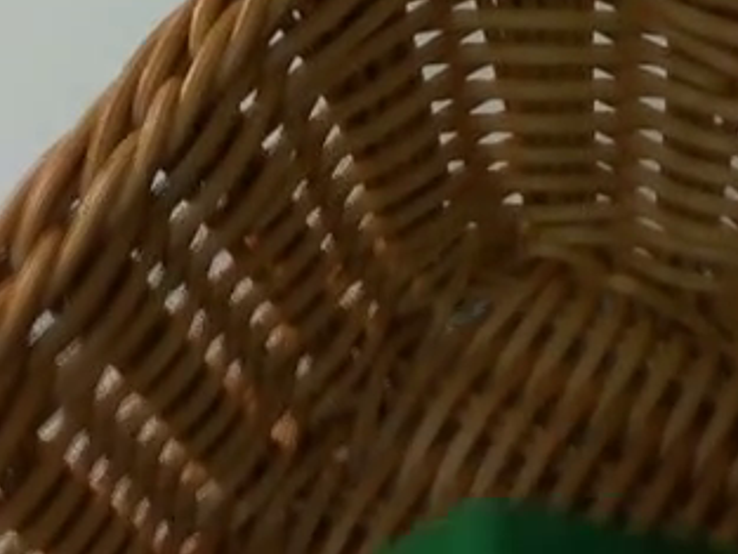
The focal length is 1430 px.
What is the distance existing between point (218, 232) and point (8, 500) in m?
0.044

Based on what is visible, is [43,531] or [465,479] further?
[465,479]

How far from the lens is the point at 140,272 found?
18.5 cm

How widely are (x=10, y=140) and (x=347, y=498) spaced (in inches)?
4.15

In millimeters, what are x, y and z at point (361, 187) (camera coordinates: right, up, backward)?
(-1, 13, -213)

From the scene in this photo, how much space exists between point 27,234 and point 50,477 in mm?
31

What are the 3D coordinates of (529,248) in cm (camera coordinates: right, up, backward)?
(2.5, 0.4, -22.6)

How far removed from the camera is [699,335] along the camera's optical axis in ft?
0.708

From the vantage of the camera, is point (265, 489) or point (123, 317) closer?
point (123, 317)

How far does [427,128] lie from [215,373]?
0.049 metres

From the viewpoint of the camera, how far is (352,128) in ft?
0.679

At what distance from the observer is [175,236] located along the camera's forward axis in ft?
0.620

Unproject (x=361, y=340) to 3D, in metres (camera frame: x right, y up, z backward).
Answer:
(-0.001, -0.010, -0.220)

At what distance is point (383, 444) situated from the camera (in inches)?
8.49

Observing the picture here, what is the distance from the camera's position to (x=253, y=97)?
0.633 ft

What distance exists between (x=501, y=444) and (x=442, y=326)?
22mm

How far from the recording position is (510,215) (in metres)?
0.226

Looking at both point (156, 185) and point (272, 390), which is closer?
point (156, 185)

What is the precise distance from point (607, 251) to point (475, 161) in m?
0.025

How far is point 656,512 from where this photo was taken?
0.204 meters

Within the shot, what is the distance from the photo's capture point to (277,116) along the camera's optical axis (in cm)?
19.6
